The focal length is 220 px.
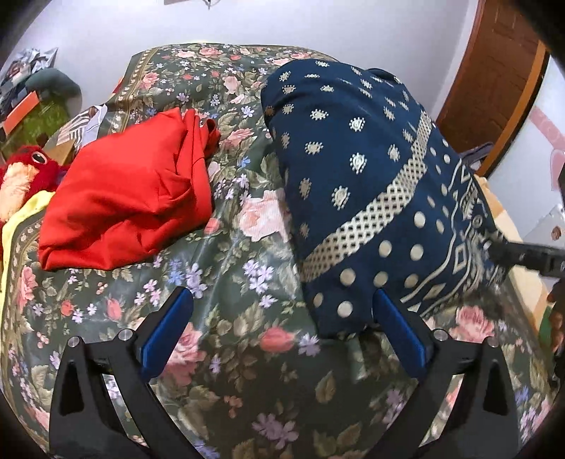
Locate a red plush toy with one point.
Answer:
(28, 170)

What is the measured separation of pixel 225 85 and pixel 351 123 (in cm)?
40.2

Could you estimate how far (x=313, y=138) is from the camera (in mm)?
127

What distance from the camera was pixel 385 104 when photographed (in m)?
0.139

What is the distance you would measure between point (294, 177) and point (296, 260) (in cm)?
6.4

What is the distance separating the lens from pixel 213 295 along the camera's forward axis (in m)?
0.152

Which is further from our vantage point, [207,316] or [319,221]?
[207,316]

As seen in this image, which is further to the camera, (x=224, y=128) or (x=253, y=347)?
(x=224, y=128)

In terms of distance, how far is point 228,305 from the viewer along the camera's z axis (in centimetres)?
14.5

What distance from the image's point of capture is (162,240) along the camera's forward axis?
0.187 metres

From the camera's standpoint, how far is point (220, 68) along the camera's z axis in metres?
0.388

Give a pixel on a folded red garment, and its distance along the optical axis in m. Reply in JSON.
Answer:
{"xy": [131, 194], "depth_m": 0.166}

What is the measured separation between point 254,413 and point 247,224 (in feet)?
0.474

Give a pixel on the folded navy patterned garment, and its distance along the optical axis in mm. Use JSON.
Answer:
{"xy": [371, 191], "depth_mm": 110}

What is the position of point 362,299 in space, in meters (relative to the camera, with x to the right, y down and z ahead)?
(0.043, 0.039, 0.108)

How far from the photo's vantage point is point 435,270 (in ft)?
0.332

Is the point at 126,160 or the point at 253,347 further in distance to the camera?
the point at 126,160

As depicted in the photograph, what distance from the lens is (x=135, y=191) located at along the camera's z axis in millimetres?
170

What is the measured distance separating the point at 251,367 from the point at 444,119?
7.526 ft

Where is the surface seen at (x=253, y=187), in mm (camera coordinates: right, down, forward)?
(-29, -39, 204)

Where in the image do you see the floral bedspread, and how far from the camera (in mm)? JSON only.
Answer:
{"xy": [226, 279], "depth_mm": 157}
